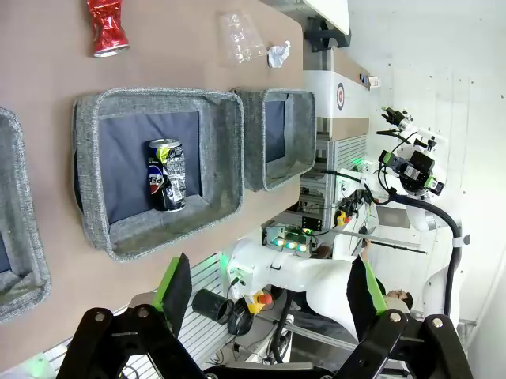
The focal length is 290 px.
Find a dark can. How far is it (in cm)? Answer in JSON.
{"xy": [166, 155], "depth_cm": 42.3}
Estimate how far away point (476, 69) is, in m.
2.130
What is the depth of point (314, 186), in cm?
187.9
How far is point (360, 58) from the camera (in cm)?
285.1
